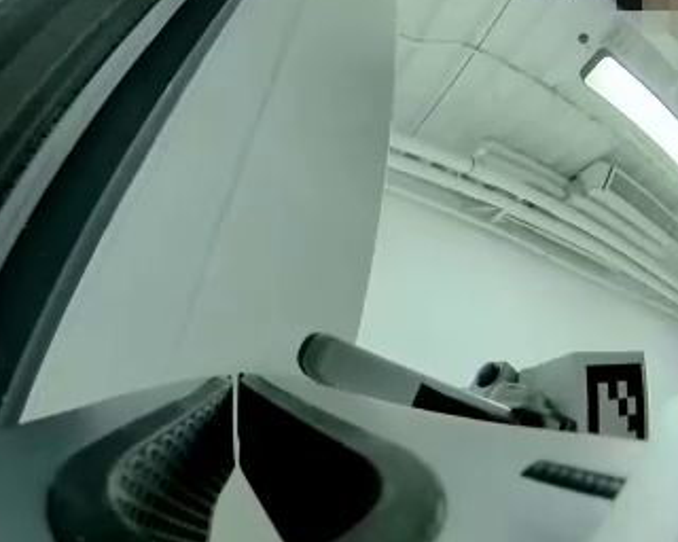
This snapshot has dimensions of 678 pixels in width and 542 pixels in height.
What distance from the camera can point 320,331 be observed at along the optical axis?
0.265m

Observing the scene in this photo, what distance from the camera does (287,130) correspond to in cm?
30.8

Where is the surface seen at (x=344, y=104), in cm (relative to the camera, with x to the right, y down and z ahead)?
(1.4, -18.8, 34.3)

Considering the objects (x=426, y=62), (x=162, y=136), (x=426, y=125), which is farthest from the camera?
(x=426, y=125)

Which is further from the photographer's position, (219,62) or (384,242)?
(384,242)

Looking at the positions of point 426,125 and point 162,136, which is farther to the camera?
point 426,125

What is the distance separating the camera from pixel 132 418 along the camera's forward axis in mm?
68

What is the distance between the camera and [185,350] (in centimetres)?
22.6

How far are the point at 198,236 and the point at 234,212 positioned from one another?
0.039m

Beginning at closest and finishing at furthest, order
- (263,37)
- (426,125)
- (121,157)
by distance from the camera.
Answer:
(121,157)
(263,37)
(426,125)

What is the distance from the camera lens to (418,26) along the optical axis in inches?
56.83

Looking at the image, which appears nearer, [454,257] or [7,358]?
[7,358]

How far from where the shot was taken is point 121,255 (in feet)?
0.730

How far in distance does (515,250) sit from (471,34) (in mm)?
1782

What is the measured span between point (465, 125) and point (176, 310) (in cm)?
231.3

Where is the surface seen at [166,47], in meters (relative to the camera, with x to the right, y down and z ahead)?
(-0.164, -0.229, 0.243)

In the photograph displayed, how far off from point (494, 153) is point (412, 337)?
4.422 ft

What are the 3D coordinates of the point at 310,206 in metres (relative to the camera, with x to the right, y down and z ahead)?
(-0.025, -0.059, 0.292)

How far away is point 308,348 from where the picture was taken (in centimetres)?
16.7

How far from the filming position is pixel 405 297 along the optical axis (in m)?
2.265

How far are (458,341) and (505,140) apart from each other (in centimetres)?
143.0

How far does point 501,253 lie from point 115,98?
9.373ft

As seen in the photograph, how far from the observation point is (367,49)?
39.0 centimetres
